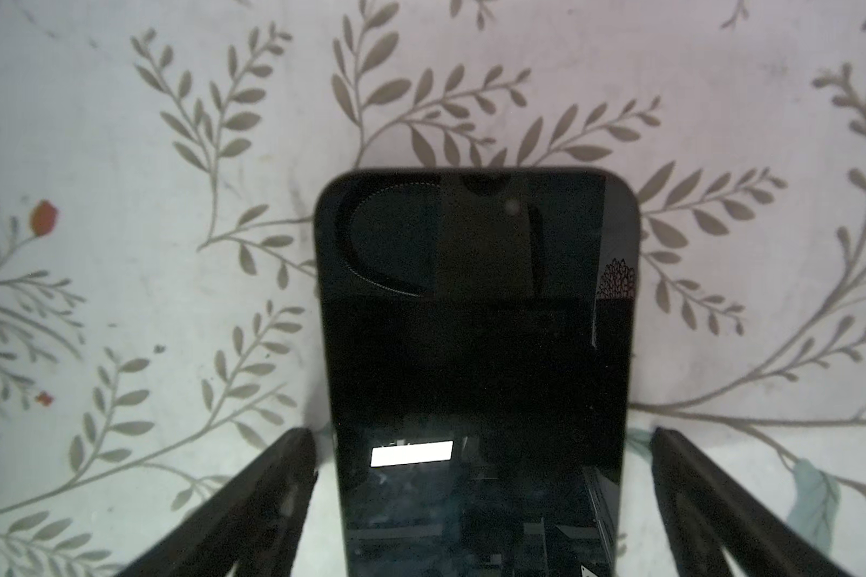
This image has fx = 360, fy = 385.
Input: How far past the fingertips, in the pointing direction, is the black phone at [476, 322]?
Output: 0.8 centimeters
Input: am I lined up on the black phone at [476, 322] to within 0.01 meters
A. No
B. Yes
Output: A
